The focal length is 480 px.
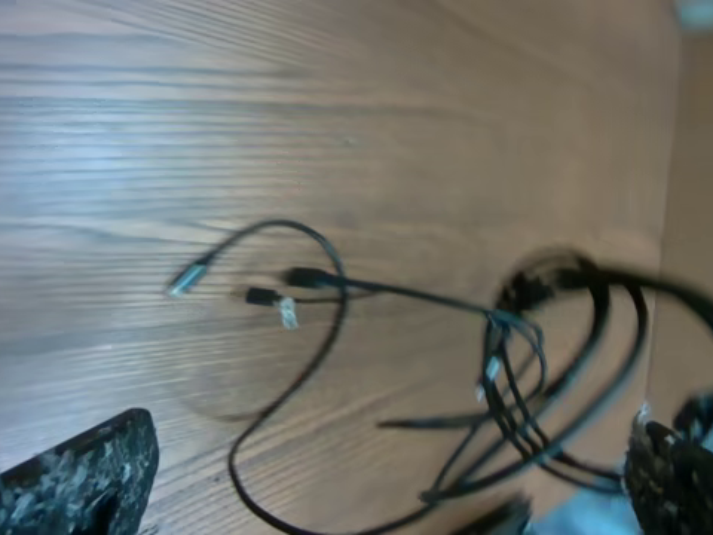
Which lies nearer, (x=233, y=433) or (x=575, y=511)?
(x=233, y=433)

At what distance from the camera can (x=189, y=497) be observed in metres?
0.37

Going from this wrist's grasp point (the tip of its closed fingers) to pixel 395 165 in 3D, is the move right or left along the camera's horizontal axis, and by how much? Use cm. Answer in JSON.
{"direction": "right", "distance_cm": 3.0}

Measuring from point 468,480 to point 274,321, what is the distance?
0.35 metres

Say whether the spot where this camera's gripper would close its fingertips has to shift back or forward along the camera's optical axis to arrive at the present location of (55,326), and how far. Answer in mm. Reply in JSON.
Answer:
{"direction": "forward", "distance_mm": 216}

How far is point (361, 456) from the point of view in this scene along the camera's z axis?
470mm

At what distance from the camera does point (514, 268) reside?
0.58 meters

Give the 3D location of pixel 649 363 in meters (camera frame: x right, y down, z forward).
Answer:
(0.561, 0.183, 0.873)

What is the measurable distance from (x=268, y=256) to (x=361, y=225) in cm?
9.4

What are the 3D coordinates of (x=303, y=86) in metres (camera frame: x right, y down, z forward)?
(-0.041, -0.144, 0.390)

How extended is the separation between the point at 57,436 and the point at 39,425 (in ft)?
0.04

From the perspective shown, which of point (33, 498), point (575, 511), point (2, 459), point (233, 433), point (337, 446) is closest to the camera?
point (33, 498)

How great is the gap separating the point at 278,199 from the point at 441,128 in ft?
0.64

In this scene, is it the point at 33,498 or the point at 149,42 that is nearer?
the point at 33,498

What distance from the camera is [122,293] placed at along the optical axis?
0.33 metres

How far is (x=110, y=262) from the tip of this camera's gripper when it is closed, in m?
0.28

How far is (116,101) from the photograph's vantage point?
316 mm

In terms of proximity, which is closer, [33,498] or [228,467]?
[33,498]

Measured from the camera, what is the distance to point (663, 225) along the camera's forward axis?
33.00 inches

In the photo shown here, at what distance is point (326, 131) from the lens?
15.99 inches

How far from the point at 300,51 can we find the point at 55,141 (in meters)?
0.18

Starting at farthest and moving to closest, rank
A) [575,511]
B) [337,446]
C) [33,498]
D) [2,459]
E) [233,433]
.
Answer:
[575,511], [337,446], [233,433], [2,459], [33,498]

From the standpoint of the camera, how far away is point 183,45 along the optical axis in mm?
334

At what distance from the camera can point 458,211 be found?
511 millimetres

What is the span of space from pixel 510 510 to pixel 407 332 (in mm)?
326

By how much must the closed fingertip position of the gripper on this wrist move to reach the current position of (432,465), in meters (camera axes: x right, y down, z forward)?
(0.079, 0.189, 0.440)

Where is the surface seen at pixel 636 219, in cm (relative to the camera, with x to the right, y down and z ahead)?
(46.9, -8.1, 76.9)
